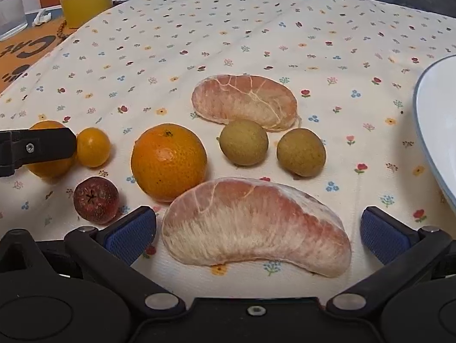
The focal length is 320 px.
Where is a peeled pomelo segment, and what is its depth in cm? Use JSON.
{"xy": [222, 220], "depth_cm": 13.9}
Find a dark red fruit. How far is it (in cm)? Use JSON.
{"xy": [96, 195], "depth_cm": 15.0}
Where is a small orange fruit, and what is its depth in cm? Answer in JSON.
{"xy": [170, 156], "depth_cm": 15.4}
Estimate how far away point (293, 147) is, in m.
0.169
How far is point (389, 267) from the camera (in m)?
0.068
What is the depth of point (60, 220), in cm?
15.8
